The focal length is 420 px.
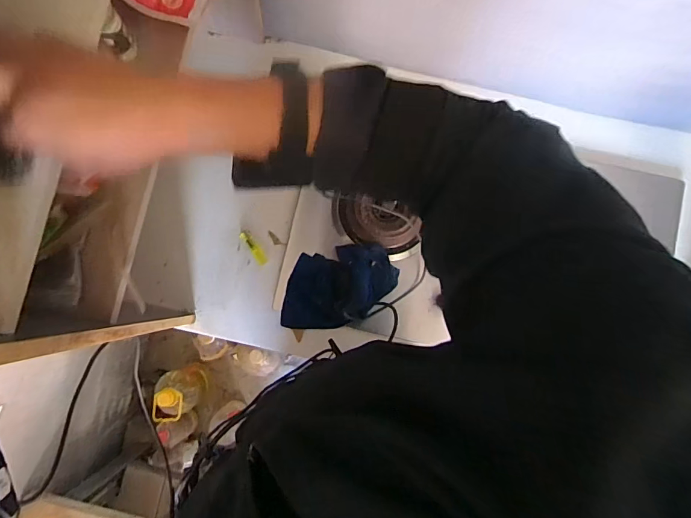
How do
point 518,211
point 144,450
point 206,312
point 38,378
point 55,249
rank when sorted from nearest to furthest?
point 518,211 < point 55,249 < point 206,312 < point 38,378 < point 144,450

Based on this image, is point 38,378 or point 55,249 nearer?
point 55,249

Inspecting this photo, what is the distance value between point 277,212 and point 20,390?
0.680 m

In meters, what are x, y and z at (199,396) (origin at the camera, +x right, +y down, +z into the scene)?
(-0.556, 0.520, 1.569)

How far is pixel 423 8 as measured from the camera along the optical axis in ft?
3.123

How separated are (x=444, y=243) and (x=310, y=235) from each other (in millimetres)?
839

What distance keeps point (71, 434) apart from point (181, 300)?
2.261 ft

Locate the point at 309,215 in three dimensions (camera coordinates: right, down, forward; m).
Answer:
(-0.100, -0.116, 1.137)

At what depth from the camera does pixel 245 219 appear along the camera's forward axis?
850 millimetres

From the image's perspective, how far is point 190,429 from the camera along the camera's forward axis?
4.992ft

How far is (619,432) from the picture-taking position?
25.1 cm

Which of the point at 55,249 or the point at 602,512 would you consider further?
the point at 55,249

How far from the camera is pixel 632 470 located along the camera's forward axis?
246mm

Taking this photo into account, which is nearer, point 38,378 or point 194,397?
point 38,378

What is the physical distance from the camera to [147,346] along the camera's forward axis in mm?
1522

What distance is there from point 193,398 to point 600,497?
151.5cm

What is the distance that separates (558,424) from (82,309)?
480 mm

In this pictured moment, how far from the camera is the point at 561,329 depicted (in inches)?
10.70

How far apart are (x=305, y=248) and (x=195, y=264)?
1.177 ft

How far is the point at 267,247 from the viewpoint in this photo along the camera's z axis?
859 millimetres

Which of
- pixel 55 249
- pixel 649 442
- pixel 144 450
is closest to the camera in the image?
pixel 649 442

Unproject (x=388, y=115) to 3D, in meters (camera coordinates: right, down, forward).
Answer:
(0.033, -0.113, 0.338)

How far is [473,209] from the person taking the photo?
1.006 feet
